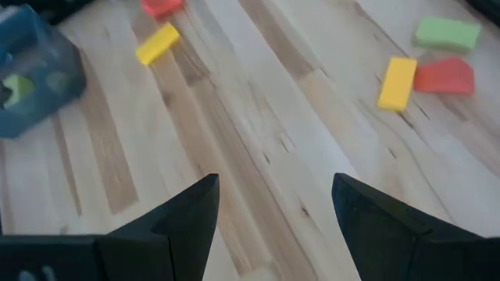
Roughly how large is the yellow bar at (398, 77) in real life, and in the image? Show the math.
Actual size ≈ 6.5 cm
Endpoints: (391, 109), (404, 57)
Size in the image = √((404 − 391)² + (109 − 57)²) = 54 px
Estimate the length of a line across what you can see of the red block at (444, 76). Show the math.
Actual size ≈ 3.8 cm
Endpoints: (443, 92), (446, 58)
Size in the image = √((446 − 443)² + (92 − 58)²) = 34 px
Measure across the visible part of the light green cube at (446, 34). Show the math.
Actual size ≈ 3.3 cm
Endpoints: (445, 47), (449, 19)
Size in the image = √((449 − 445)² + (47 − 19)²) = 28 px
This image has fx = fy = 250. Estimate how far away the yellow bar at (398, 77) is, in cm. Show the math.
Distance = focal length × actual size / size in the image = 250 × 6.5 / 54 = 30.1 cm
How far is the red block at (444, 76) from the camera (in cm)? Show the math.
Distance = focal length × actual size / size in the image = 250 × 3.8 / 34 = 27.9 cm
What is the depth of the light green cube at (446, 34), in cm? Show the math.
Distance = focal length × actual size / size in the image = 250 × 3.3 / 28 = 29.5 cm
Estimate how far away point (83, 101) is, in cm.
42.1
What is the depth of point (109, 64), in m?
0.429
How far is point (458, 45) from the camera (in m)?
0.286
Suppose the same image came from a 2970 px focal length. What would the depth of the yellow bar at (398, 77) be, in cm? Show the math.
Distance = focal length × actual size / size in the image = 2970 × 6.5 / 54 = 357.5 cm
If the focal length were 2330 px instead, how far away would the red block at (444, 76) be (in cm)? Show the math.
Distance = focal length × actual size / size in the image = 2330 × 3.8 / 34 = 260.4 cm
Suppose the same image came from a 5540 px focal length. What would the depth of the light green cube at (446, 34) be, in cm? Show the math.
Distance = focal length × actual size / size in the image = 5540 × 3.3 / 28 = 652.9 cm
